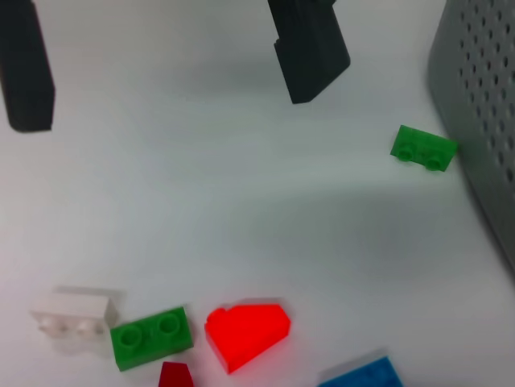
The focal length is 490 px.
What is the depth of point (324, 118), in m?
0.290
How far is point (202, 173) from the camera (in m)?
0.261
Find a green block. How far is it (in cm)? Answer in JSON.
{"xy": [149, 339], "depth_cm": 19.8}
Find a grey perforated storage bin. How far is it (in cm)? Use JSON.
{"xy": [471, 76], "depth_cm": 24.7}
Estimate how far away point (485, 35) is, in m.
0.231
